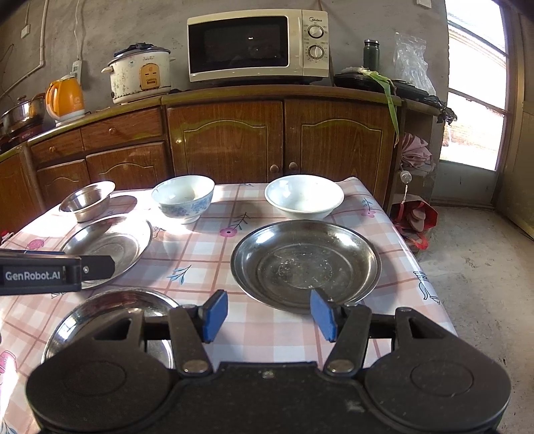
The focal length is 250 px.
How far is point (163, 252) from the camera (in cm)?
40.5
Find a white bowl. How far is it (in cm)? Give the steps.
Pixel: (301, 196)
Opposite edges: (265, 195), (344, 198)
Span in the image = √((344 - 265)² + (198 - 195)²) = 79 px
Real span ≈ 15.0 cm
Distance from the camera = focal length · real span / span in the image = 250 · 15.0 / 79 = 47.5 cm
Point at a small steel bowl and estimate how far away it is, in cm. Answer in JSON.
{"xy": [84, 199], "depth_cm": 54.0}
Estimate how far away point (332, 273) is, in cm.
35.4
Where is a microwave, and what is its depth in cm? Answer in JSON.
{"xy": [260, 42], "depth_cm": 62.3}
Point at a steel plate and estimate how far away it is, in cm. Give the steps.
Pixel: (284, 259)
Opposite edges: (230, 266), (380, 266)
Span in the image = 380 - 230 = 150 px
Real span ≈ 21.0 cm
Distance from the camera = focal length · real span / span in the image = 250 · 21.0 / 150 = 35.0 cm
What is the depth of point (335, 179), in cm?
80.2
